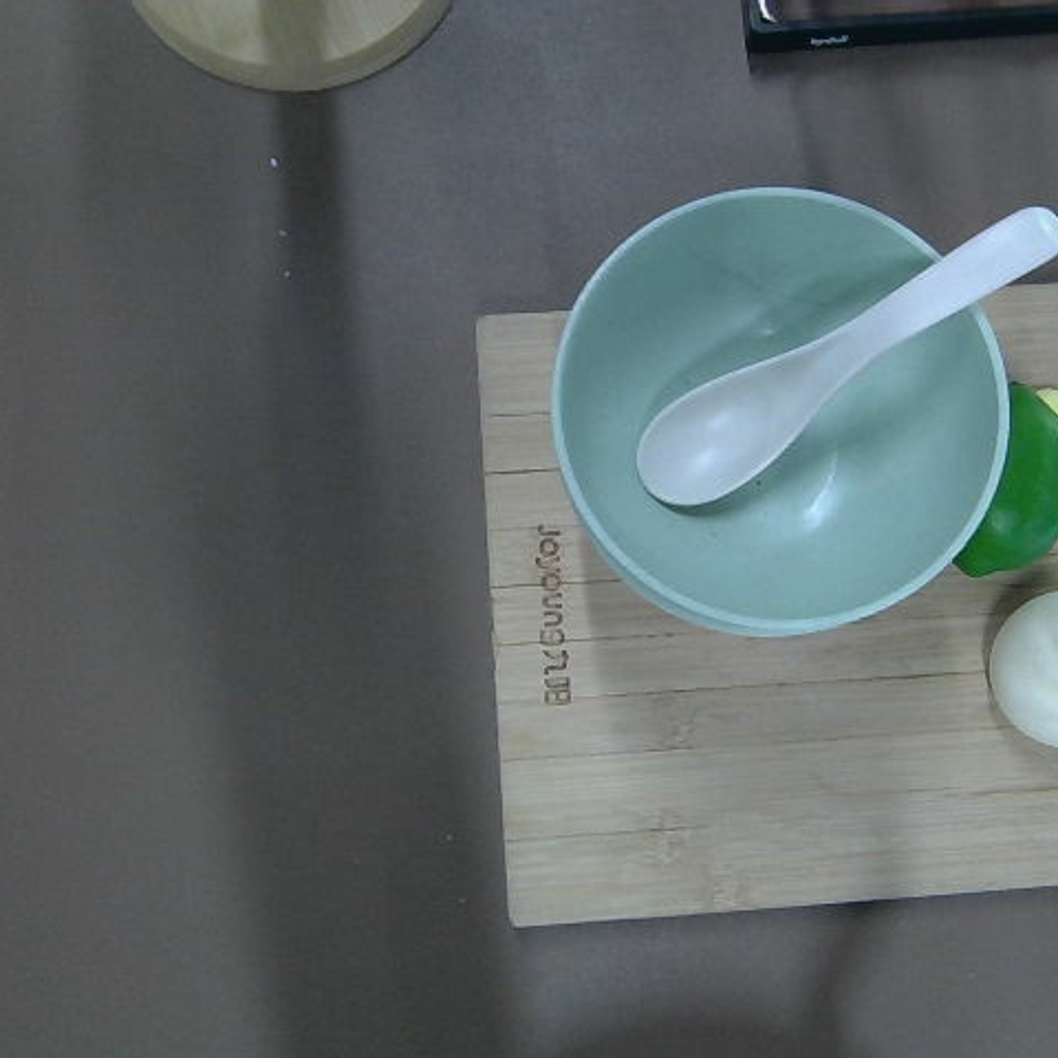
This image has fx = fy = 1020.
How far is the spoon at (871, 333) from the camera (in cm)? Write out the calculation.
True size ≈ 14.9 cm
Endpoints: (644, 485), (1053, 213)
Size in the image = sqrt((1053 - 644)^2 + (485 - 213)^2) = 491 px
Distance = focal length * true size / size in the image = 1020 * 14.9 / 491 = 31.0 cm
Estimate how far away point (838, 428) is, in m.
0.35
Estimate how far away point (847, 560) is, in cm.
32.5
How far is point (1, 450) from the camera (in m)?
0.41
